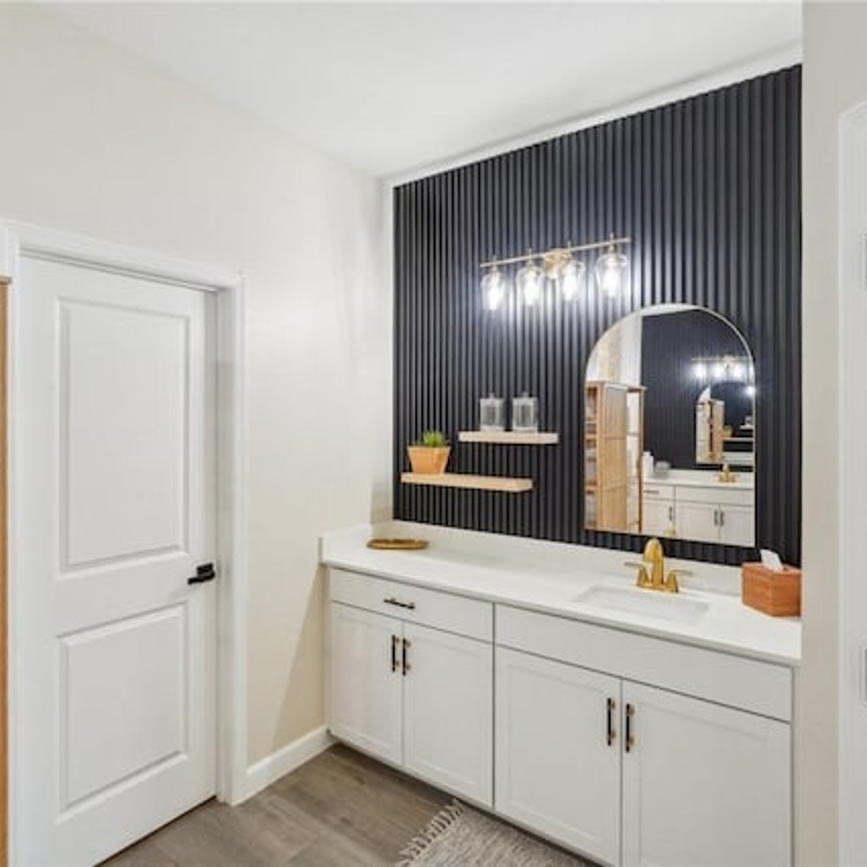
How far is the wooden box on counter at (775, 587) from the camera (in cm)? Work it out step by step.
Edges: (741, 590), (802, 590)
Physical span ≈ 19.6 cm
Span in pixels = 802 − 741 = 61 px
Focal length ≈ 610 px
Depth = focal length × physical span / span in pixels = 610 × 19.6 / 61 = 196.0 cm
